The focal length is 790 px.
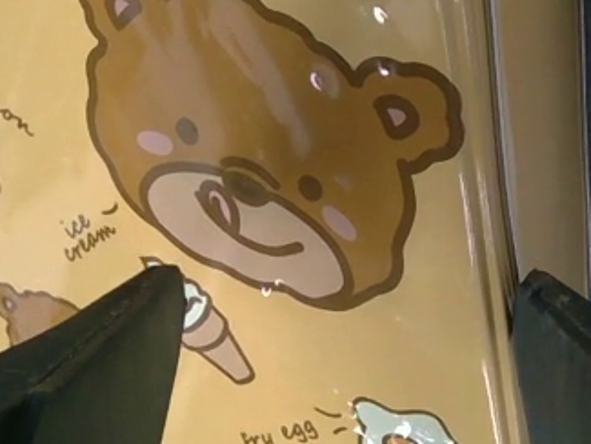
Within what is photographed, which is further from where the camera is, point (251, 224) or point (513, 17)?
point (251, 224)

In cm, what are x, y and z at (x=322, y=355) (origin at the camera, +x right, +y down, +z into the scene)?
(0.6, 2.9, 17.4)

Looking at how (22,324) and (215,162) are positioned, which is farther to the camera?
(22,324)

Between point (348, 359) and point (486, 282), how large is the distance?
0.136 feet

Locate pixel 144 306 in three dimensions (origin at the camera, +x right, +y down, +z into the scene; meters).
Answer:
(-0.023, 0.013, 0.126)

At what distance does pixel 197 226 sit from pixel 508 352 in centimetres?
7.1

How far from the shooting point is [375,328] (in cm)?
16.0

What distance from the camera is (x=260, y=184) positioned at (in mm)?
157

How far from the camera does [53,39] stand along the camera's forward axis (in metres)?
0.168

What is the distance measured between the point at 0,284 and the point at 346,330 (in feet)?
0.377

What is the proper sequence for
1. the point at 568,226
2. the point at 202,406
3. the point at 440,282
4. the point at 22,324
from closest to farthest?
the point at 440,282
the point at 568,226
the point at 202,406
the point at 22,324

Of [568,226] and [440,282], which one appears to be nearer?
[440,282]

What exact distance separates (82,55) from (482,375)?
10.4 cm

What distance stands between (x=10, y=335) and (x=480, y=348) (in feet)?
0.500

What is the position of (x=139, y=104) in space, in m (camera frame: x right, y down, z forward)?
(-0.032, -0.024, 0.164)

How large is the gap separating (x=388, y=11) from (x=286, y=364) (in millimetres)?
90

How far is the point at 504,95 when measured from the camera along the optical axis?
0.418ft

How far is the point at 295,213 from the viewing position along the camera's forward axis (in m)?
0.156

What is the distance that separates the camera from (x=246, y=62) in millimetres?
142

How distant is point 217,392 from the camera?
0.663ft

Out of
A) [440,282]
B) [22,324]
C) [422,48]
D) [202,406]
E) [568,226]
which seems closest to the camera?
[422,48]

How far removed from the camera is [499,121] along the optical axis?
128mm

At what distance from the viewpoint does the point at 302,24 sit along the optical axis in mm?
132
